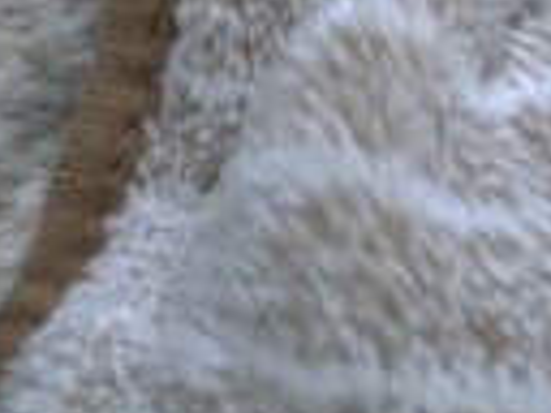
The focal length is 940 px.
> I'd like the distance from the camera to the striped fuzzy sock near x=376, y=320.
About 7.1 cm.
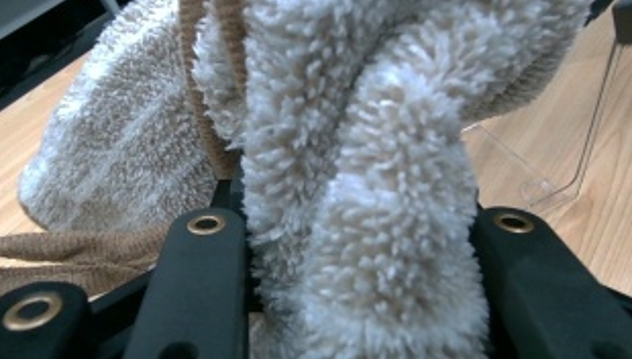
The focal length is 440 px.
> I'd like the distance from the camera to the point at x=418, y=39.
About 6.6 cm.
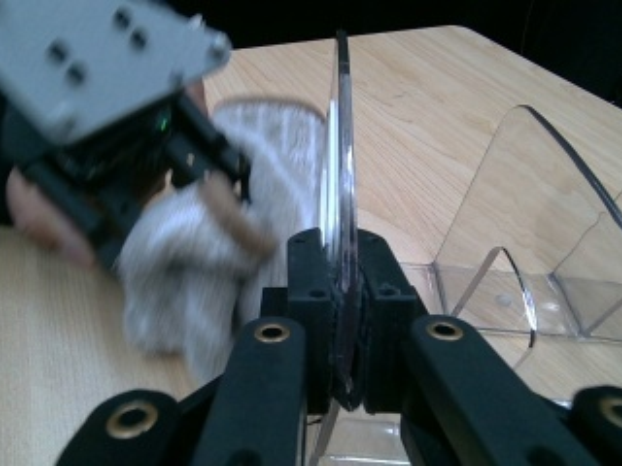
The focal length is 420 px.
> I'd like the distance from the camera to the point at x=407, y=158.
About 36.6 cm.
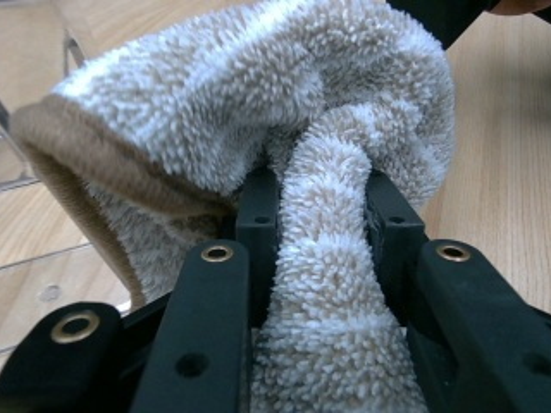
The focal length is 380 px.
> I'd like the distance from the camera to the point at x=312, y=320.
About 7.4 cm.
